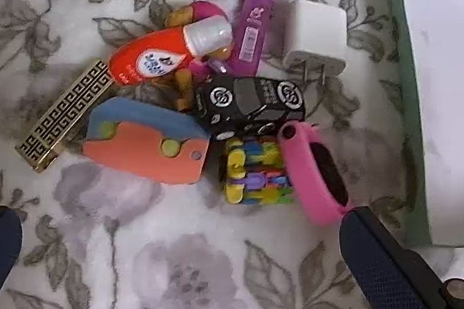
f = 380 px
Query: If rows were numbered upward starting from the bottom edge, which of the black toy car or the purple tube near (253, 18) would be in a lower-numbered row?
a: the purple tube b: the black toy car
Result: b: the black toy car
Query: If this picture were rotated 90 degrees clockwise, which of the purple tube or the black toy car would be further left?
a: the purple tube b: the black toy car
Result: b: the black toy car
